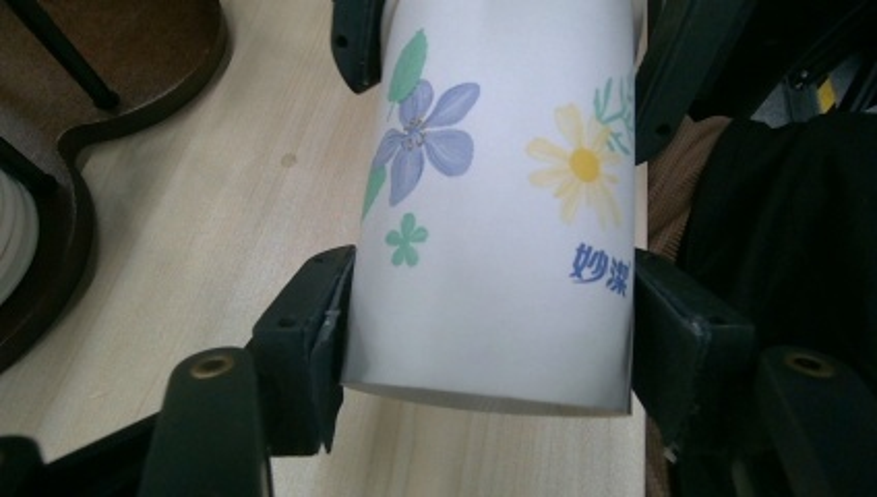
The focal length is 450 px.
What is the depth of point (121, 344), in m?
0.143
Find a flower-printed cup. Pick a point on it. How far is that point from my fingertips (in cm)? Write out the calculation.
Where the fingertips would meet: at (477, 278), depth ≈ 11.4 cm
Flower-printed cup: at (491, 303), depth ≈ 5.8 cm
Ahead = object depth - fingertip depth = 5.8 - 11.4 = -5.6 cm
Right of the fingertips ≈ -0.3 cm
Down from the fingertips ≈ 0.0 cm
Straight-line distance = √(ahead² + right² + down²) = √((-5.6)² + (-0.3)² + 0.0²) = 5.6 cm
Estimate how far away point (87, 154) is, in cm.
16.5
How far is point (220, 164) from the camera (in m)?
0.171
